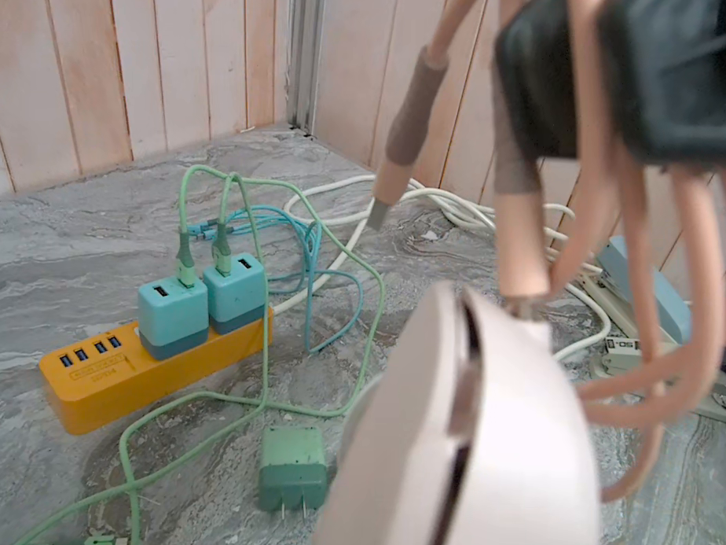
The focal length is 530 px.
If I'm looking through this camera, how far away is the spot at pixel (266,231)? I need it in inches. 22.4 in.
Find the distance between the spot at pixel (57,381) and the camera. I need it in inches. 13.8 in.
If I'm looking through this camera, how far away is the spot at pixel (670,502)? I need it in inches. 14.6 in.
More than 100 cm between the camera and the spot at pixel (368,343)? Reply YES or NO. NO.
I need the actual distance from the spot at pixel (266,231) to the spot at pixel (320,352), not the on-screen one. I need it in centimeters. 17.4 cm.
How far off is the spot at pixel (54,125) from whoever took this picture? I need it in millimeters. 602 mm.
